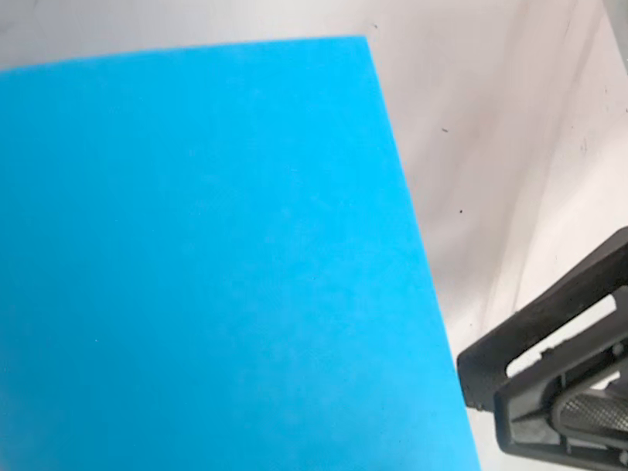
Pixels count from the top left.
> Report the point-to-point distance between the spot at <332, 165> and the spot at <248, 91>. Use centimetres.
1.8
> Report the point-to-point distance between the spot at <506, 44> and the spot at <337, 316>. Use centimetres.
20.7
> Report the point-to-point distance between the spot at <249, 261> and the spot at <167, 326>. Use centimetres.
1.6
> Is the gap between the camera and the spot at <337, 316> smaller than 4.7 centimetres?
no
